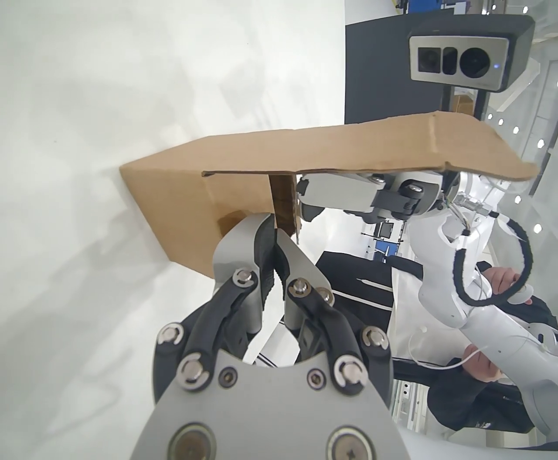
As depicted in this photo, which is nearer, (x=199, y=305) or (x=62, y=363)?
(x=62, y=363)

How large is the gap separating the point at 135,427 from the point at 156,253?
15.3 centimetres

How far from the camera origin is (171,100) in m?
0.147

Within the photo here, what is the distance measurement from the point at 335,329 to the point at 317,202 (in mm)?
82

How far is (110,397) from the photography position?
0.142 metres

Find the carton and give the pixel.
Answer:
(348, 143)

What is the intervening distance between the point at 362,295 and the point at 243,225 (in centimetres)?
74.5

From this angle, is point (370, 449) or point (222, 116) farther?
point (222, 116)

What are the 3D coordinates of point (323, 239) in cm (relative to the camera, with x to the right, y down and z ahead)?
(12.6, 1.6, 51.5)

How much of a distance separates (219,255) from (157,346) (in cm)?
4.4

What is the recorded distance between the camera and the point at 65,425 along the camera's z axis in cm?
11.7

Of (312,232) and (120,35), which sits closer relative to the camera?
(120,35)

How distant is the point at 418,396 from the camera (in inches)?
133.28

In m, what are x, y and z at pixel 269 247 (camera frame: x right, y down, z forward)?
(-0.001, 0.008, 0.116)

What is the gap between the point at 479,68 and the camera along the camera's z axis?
116mm

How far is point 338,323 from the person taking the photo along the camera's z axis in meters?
0.071

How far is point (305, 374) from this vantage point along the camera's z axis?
2.32 inches

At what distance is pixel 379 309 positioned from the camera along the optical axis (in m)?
0.690
